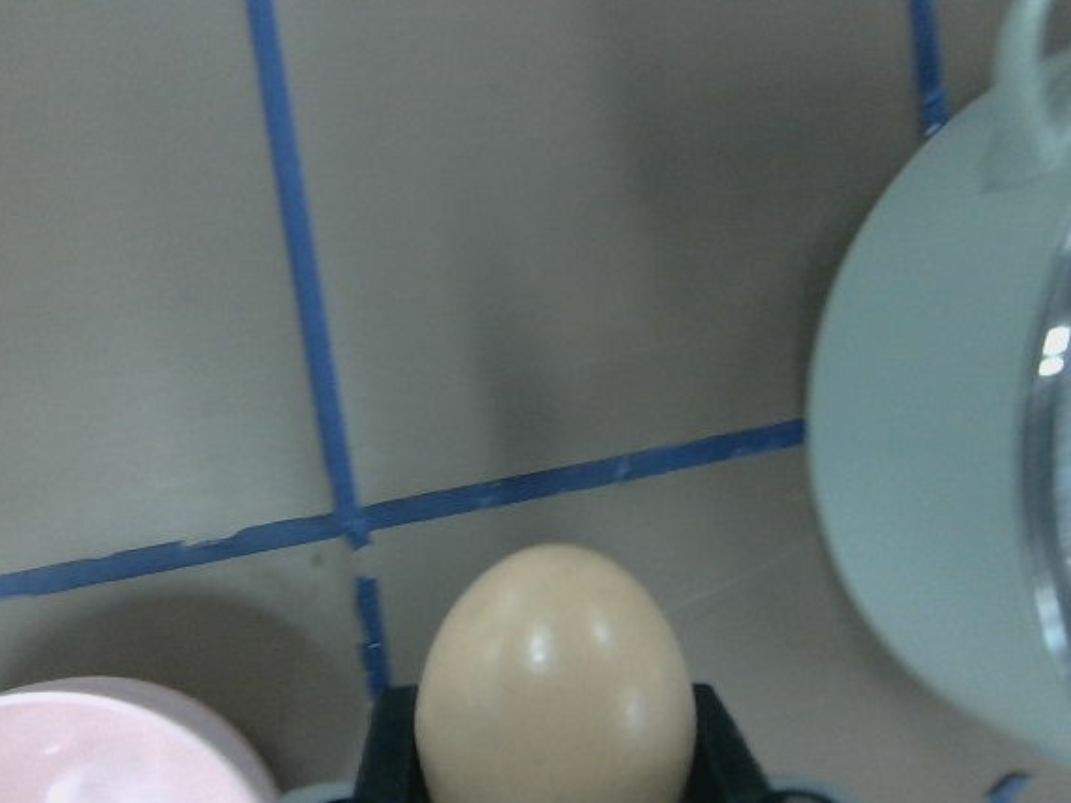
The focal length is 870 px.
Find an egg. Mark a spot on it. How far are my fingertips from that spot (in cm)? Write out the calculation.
Where the fingertips would meet: at (543, 741), depth ≈ 16.0 cm
Egg: at (556, 712), depth ≈ 13.5 cm
Forward = object depth − fingertip depth = 13.5 − 16.0 = -2.5 cm
Right of the fingertips ≈ 0.0 cm
Down from the fingertips ≈ -1.4 cm
Straight-line distance = √(forward² + right² + down²) = √((-2.5)² + 0.0² + (-1.4)²) = 2.9 cm
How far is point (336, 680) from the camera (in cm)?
33.6
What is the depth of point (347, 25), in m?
0.323
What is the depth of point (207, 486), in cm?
32.9
